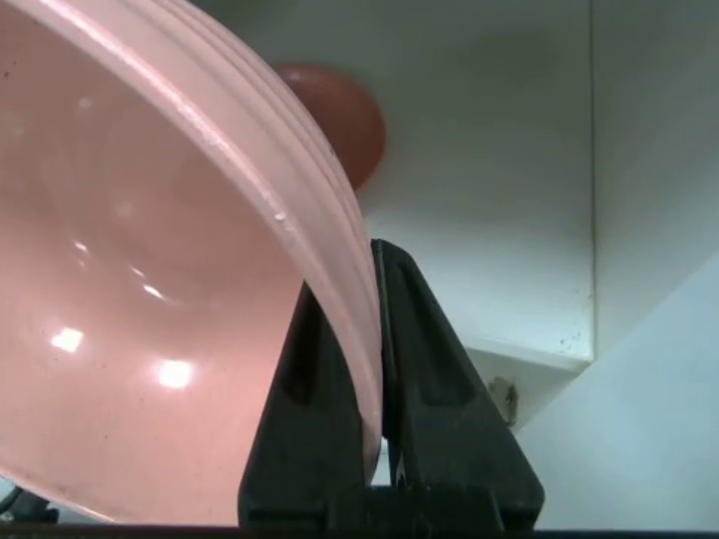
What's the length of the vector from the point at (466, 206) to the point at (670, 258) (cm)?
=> 16.6 cm
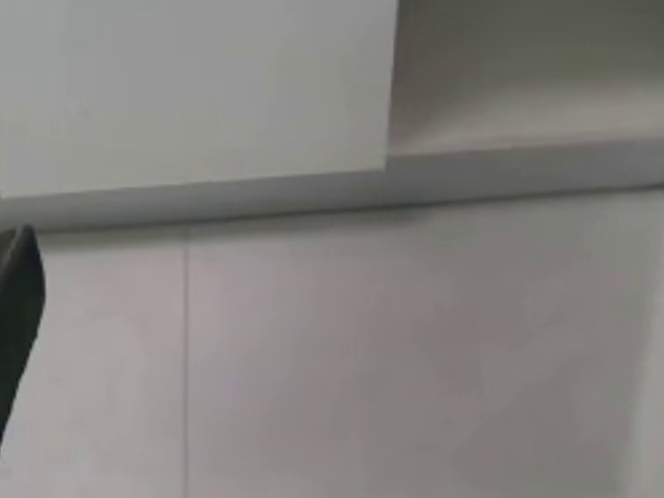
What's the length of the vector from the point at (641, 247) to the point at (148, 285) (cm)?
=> 54.2 cm
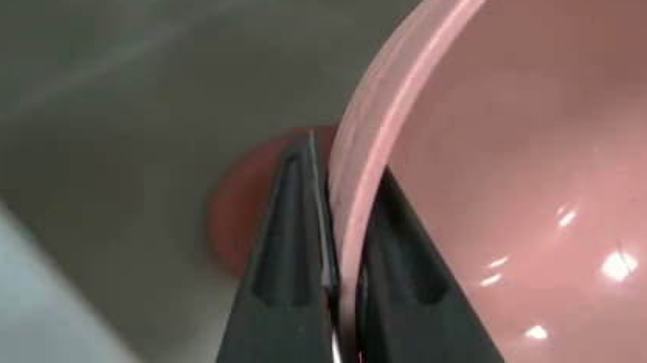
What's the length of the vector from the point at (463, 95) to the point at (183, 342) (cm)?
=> 27.5 cm
